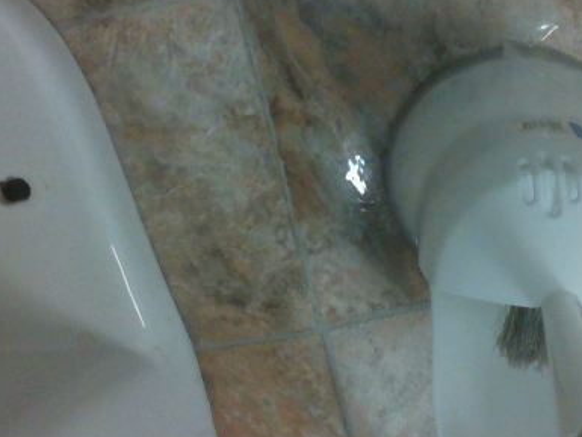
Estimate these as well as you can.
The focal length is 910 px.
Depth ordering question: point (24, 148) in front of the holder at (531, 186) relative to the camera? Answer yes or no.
No.
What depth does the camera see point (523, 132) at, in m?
0.35
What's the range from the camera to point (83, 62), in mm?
489
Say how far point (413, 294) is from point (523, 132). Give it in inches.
7
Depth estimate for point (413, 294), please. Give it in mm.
501
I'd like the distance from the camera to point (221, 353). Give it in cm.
53
